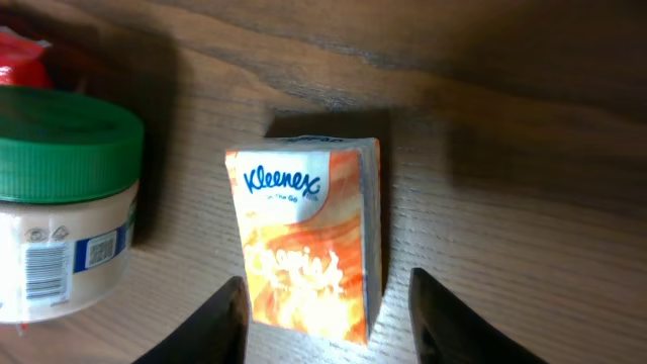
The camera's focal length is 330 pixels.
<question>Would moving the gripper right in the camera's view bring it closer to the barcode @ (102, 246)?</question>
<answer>no</answer>
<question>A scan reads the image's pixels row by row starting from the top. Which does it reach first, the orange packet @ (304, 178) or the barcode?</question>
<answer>the orange packet</answer>
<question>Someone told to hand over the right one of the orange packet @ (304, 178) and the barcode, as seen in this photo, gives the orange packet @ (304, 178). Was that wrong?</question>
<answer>no</answer>
